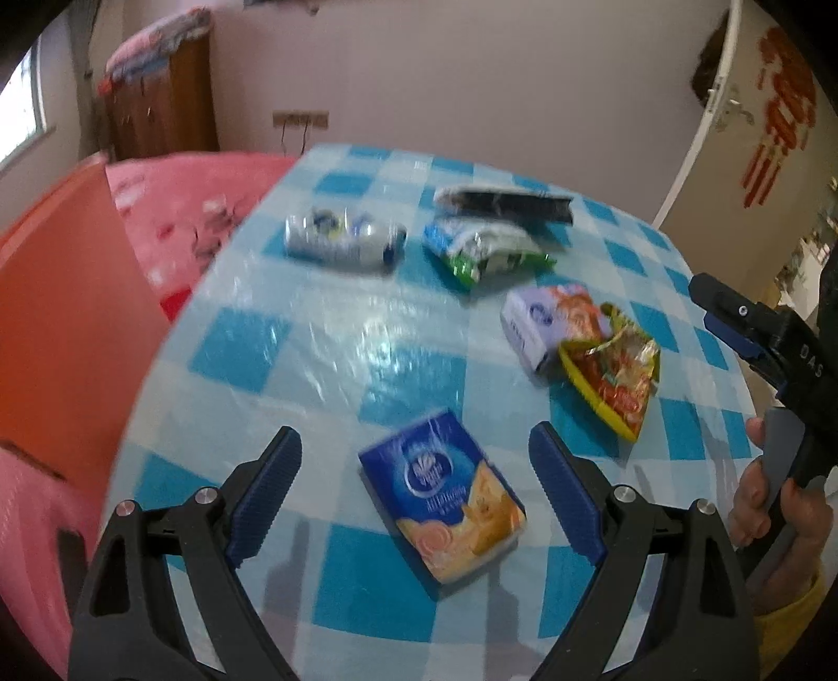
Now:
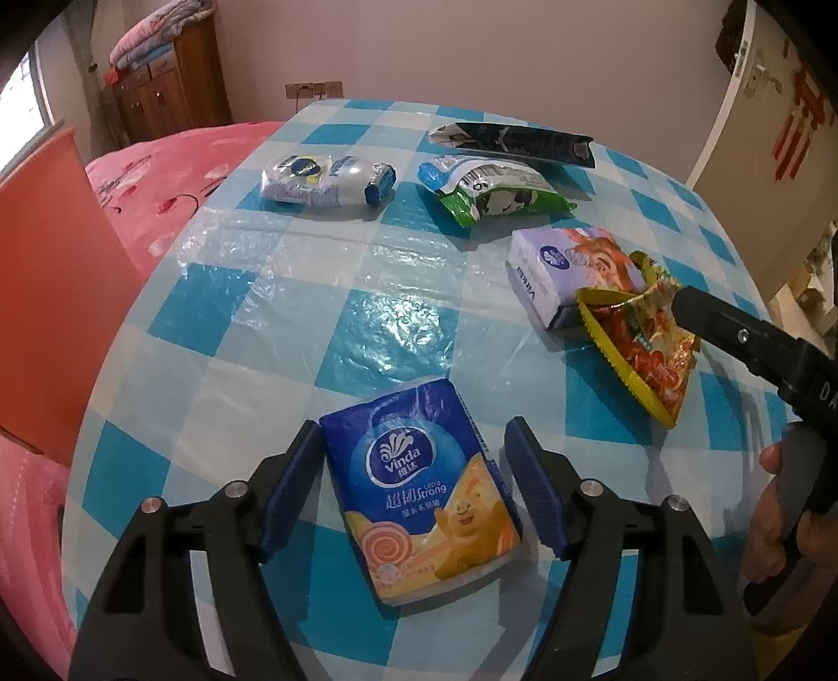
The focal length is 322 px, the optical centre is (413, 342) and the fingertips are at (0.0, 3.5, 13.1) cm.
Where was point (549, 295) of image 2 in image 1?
[537, 344]
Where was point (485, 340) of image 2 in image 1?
[488, 381]
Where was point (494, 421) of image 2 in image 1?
[499, 445]
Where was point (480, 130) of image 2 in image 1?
[478, 195]
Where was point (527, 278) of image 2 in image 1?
[519, 330]
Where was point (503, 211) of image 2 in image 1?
[497, 271]
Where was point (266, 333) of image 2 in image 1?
[309, 375]
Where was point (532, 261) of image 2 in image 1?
[523, 317]
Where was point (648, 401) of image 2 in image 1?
[615, 423]
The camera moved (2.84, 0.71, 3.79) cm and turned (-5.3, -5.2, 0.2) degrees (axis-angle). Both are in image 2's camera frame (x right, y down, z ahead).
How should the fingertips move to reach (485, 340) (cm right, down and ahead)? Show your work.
In image 1: (488, 381)
Lens distortion: small
Corrected for the turn = (488, 381) rotated by (5.3, 5.2, -0.2) degrees = (519, 351)
Shift in x = 519 − 485 = 34 px
Pixels from centre = 519 − 413 = 106 px
Depth = (focal length × move right − pixels from centre × move ahead) ÷ shift = (322 × 2.84 − 106 × 3.79) ÷ 34 = (914.48 − 401.74) ÷ 34 = 512.74 ÷ 34 = 15.1 cm
Right of the camera = (x − centre x) × depth ÷ focal length = (485 − 413) × 15.1 ÷ 322 = 3.4 cm
Down from the camera = (y − centre y) × depth ÷ focal length = (340 − 342) × 15.1 ÷ 322 = -0.1 cm
From the fingertips = (right, down, depth) − fingertips = (3.4, -0.1, 15.1) − (0.0, 3.5, 13.1) = (3.4, -3.6, 2.0) cm
Between the fingers? no
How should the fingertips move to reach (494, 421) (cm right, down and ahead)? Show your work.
In image 1: (499, 445)
Lens distortion: small
Corrected for the turn = (499, 445) rotated by (5.3, 5.2, -0.2) degrees = (529, 415)
Shift in x = 529 − 494 = 35 px
Pixels from centre = 529 − 413 = 116 px
Depth = (focal length × move right − pixels from centre × move ahead) ÷ shift = (322 × 2.84 − 116 × 3.79) ÷ 35 = (914.48 − 439.64) ÷ 35 = 474.84 ÷ 35 = 13.6 cm
Right of the camera ≈ 3.5 cm
Down from the camera ≈ 3.5 cm
From the fingertips = (right, down, depth) − fingertips = (3.5, 3.5, 13.6) − (0.0, 3.5, 13.1) = (3.5, 0.0, 0.5) cm
Between the fingers? maybe
